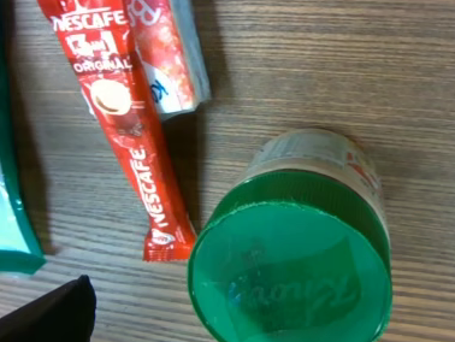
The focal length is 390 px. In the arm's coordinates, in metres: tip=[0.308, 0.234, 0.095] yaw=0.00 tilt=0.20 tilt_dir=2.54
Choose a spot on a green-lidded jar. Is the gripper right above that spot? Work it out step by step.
Green-lidded jar: at (290, 286)
Spot straight below the gripper: (295, 251)
Gap right in the picture ≈ -0.001 m
Gap up in the picture ≈ -0.013 m
Picture right, in the arm's axes = (cos(yaw), sin(yaw)) = (cos(0.00), sin(0.00)) = (1.000, 0.000)
Picture up, in the arm's axes = (-sin(yaw), cos(yaw)) = (0.000, 1.000)
Move = gap right × picture right + gap up × picture up = -0.001 × (1.000, 0.000) + (-0.013) × (0.000, 1.000) = (-0.001, -0.013) m
New position = tip + move = (0.308, 0.234) + (-0.001, -0.013) = (0.307, 0.221) m
Length of the move = √((-0.001)² + (-0.013)²) = 0.013 m
Lined up (within 0.02 m)? 0.013 < 0.02, so yes
